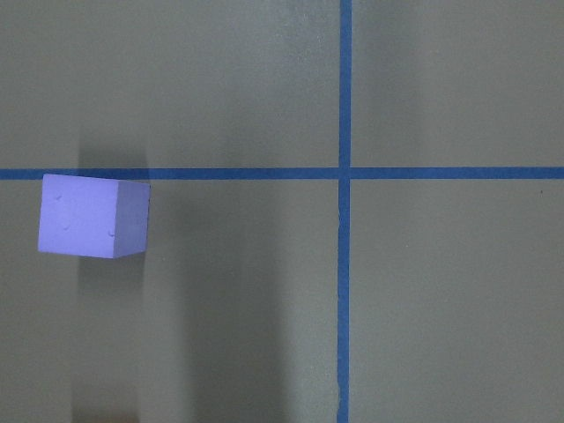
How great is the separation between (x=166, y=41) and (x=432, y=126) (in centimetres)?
24.7

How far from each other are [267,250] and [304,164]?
0.271 feet

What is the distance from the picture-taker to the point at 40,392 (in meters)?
0.37

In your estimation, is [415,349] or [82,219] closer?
[82,219]

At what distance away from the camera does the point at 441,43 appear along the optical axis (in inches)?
13.74

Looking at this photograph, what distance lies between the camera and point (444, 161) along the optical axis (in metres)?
0.35

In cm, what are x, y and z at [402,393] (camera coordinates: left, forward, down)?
(-10.4, 35.0, 15.7)

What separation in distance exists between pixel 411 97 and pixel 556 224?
0.16 meters

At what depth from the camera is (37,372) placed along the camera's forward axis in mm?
375

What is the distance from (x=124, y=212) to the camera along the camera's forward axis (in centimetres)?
32.2

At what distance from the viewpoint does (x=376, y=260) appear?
352 mm

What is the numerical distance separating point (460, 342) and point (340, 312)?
10.4cm

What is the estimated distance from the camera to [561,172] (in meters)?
0.34

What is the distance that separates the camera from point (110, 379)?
369mm

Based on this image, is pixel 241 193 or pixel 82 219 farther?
pixel 241 193

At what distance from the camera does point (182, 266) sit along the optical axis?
365 mm

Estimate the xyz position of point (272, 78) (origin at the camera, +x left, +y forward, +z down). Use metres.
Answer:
(0.007, 0.360, -0.117)

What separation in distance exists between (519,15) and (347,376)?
34.2 centimetres

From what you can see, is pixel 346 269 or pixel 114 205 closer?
pixel 114 205

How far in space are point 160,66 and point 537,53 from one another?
326 millimetres

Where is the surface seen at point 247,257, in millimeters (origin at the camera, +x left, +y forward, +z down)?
(30, 361, 41)
